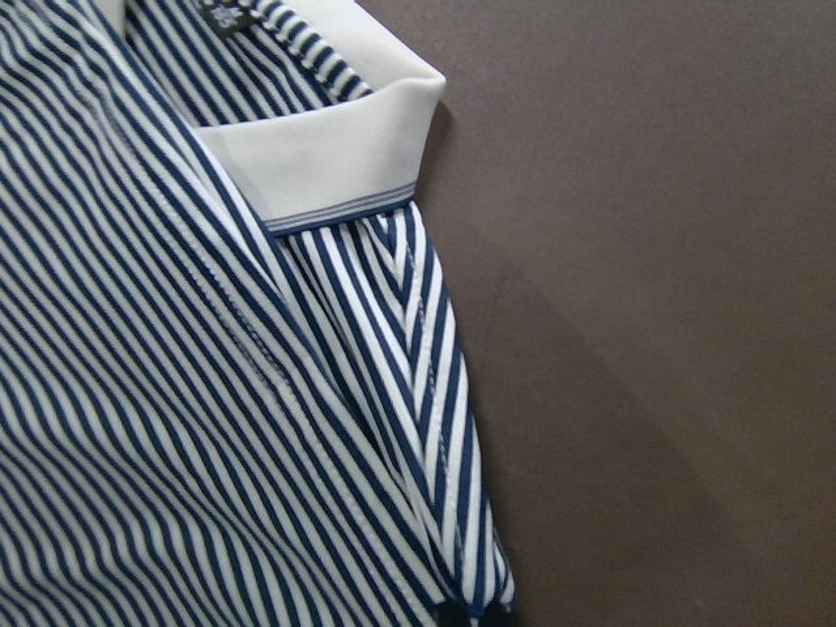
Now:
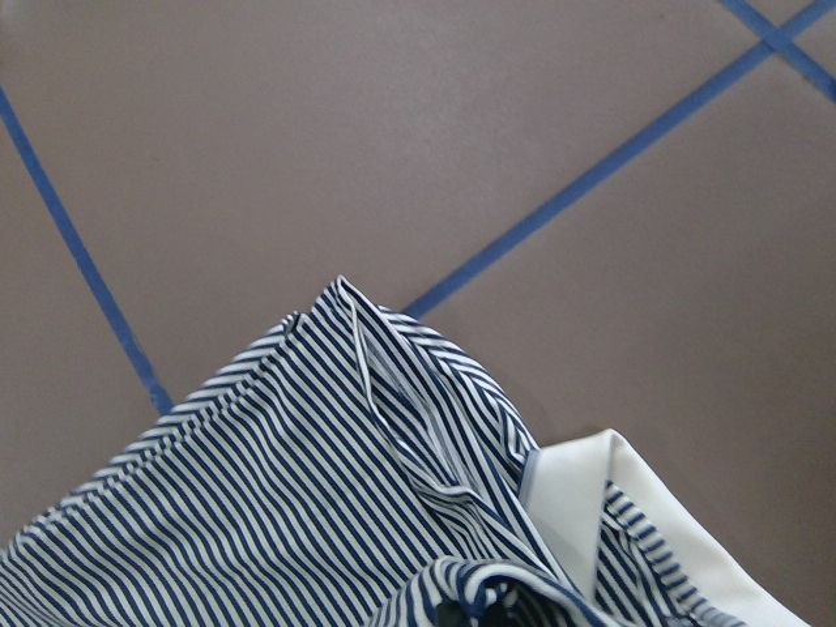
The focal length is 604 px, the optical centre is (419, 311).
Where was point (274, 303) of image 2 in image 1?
out of view
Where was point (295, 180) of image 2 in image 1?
out of view
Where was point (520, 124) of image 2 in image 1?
out of view
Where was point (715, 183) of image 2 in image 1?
out of view
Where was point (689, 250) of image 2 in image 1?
out of view
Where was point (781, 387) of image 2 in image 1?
out of view
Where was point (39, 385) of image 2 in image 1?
out of view
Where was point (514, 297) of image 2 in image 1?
out of view
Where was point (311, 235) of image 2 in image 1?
out of view
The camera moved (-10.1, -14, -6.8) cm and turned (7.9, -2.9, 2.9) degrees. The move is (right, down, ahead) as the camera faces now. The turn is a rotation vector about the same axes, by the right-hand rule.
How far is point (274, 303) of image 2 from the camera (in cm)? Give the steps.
In image 1: out of view, so can't triangulate
Estimated depth ≈ 34.9 cm
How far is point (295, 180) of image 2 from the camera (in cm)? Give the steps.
In image 1: out of view, so can't triangulate
Estimated depth ≈ 36.6 cm
